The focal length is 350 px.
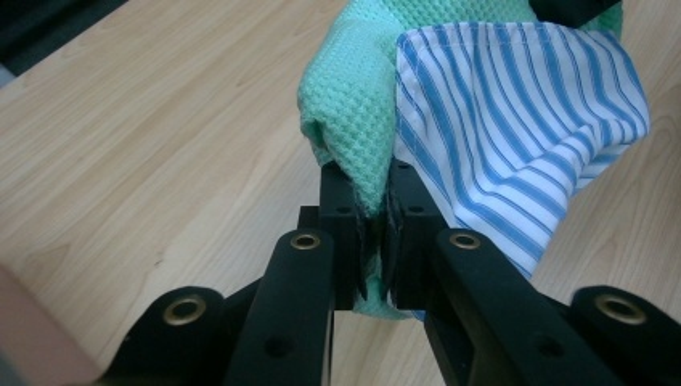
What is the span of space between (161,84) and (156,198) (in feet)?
0.380

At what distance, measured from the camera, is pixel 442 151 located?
0.109m

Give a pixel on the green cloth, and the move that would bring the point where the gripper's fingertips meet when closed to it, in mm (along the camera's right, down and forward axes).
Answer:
(354, 127), offset (-6, -19, -18)

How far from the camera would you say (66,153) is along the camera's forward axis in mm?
277

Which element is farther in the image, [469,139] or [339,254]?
[469,139]

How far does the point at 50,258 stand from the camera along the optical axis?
0.237 meters

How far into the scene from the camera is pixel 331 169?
102mm

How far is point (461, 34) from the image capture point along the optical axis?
112mm

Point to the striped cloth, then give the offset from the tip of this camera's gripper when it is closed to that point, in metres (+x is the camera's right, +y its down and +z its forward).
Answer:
(514,121), offset (0.051, -0.027, 0.010)

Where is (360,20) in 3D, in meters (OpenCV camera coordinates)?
(0.006, -0.056, 0.113)

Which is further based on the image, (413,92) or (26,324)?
(26,324)

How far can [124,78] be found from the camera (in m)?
0.313

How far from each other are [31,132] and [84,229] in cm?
11.7

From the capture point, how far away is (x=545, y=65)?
4.63 inches

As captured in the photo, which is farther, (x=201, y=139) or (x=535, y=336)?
(x=201, y=139)

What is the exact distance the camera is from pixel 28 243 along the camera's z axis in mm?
243

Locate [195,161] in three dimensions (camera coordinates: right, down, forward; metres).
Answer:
(-0.112, -0.024, 0.267)

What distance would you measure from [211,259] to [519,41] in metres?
0.208

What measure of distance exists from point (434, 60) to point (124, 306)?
0.230 meters
